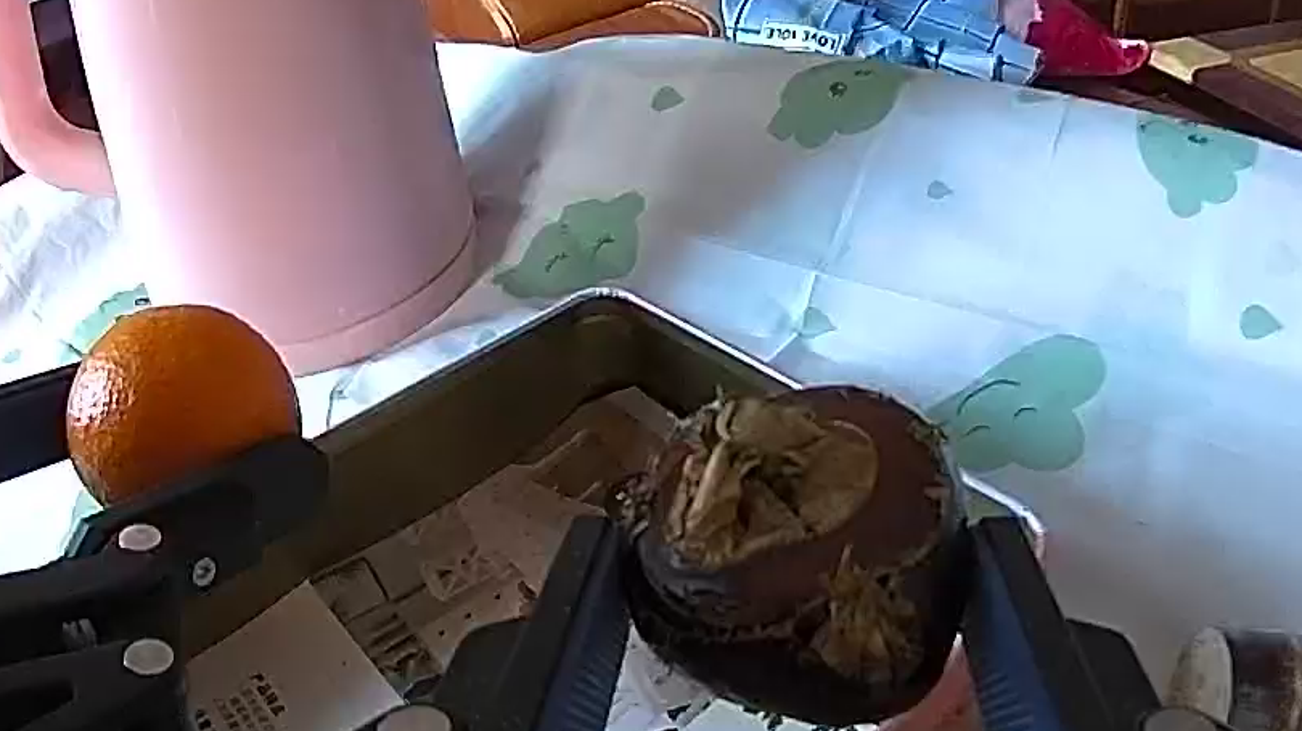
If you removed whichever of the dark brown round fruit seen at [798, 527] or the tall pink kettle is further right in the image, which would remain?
the tall pink kettle

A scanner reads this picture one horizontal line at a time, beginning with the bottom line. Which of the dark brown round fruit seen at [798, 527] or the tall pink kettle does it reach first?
the dark brown round fruit

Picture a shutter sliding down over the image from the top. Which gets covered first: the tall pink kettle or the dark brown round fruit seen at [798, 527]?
the tall pink kettle

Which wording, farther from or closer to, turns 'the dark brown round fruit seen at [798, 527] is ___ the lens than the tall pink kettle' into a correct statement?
closer to

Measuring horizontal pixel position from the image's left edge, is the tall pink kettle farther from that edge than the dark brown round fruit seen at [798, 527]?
no

